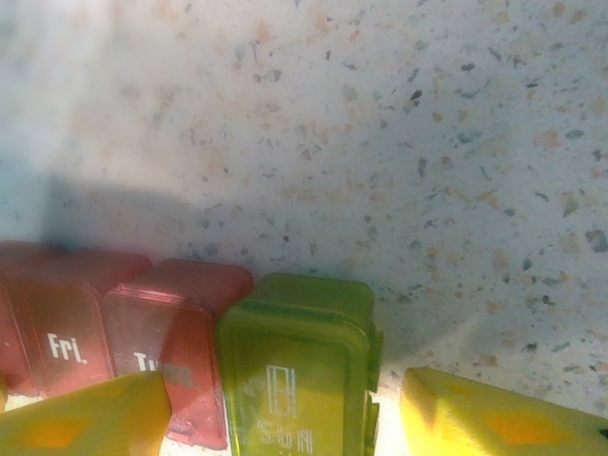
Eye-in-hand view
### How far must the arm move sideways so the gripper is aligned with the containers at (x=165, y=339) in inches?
Maybe 1.0in to the left.

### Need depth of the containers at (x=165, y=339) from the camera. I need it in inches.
It's roughly 3.6in from the lens.

